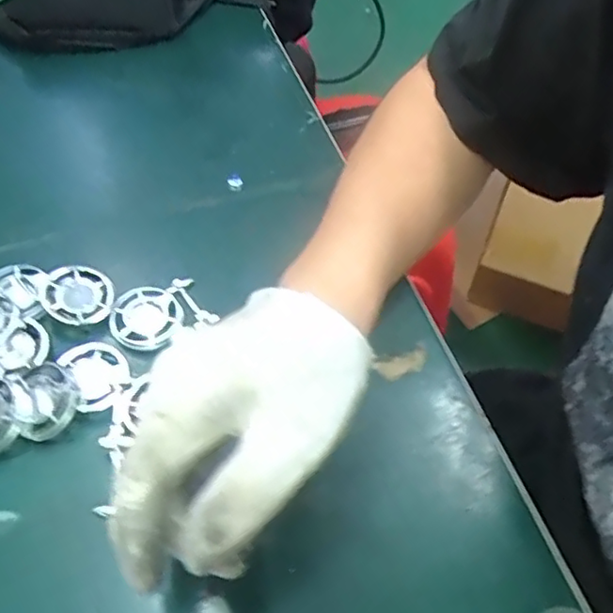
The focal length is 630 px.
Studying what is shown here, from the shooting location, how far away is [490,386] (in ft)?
1.606

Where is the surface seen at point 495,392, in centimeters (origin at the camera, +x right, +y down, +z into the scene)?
(14.5, 6.6, 48.0)

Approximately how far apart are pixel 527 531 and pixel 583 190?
0.744 feet

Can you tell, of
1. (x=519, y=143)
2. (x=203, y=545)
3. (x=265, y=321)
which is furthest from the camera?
(x=519, y=143)

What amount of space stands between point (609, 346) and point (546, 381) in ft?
0.554

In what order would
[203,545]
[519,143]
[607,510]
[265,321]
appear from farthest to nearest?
[519,143] > [607,510] > [265,321] > [203,545]

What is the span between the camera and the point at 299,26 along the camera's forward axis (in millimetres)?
1022

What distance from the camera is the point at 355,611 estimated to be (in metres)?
0.287

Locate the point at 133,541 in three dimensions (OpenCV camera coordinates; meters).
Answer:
(-0.062, 0.084, 0.224)

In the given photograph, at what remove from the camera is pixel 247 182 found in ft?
1.408

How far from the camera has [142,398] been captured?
0.327 metres

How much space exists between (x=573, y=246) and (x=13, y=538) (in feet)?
2.980

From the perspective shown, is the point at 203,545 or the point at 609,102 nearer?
the point at 203,545

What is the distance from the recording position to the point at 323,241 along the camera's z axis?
33.6cm

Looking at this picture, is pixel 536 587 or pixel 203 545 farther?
pixel 536 587

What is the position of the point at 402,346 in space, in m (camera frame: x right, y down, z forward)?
(0.055, 0.023, 0.358)

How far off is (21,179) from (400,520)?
0.774m

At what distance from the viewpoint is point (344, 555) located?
0.298 metres

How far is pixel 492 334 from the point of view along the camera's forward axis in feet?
4.272

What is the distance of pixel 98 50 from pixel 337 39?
2.251 feet

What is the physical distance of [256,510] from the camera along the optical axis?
0.742 ft

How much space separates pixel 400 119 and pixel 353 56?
0.856 meters

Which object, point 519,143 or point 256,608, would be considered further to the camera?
point 519,143
